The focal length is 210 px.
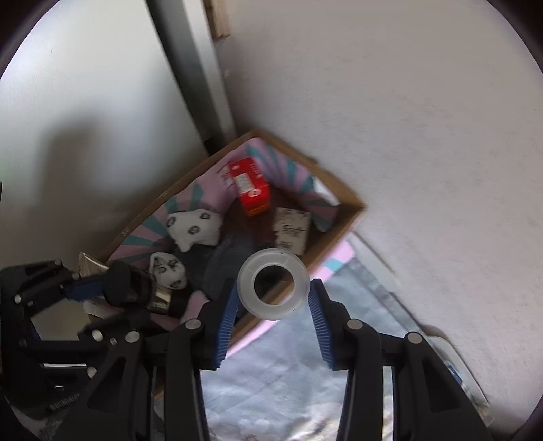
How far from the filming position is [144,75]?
0.603 feet

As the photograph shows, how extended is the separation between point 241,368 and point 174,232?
7.64 inches

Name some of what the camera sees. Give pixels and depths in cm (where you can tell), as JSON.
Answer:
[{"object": "clear tape roll", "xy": [273, 283]}, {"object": "white label card", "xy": [292, 230], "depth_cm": 26.3}]

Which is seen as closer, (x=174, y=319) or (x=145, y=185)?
(x=174, y=319)

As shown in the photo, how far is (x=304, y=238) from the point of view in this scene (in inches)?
10.28

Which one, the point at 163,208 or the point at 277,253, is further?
the point at 163,208

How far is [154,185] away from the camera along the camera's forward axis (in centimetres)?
30.7

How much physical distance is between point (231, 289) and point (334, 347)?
2.34 inches

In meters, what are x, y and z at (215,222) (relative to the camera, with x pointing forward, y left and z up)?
(0.252, 0.067, 0.006)

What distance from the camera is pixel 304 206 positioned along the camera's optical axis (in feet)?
0.94

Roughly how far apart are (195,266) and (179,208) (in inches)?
2.92

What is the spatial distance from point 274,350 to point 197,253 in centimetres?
15.7

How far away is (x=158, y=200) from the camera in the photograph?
0.741 feet

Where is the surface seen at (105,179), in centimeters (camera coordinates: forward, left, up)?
(23.8, 24.8, 7.2)

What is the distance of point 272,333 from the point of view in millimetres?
246

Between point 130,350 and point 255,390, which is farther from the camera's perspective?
point 255,390

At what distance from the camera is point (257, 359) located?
0.23 metres

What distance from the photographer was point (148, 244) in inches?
9.41
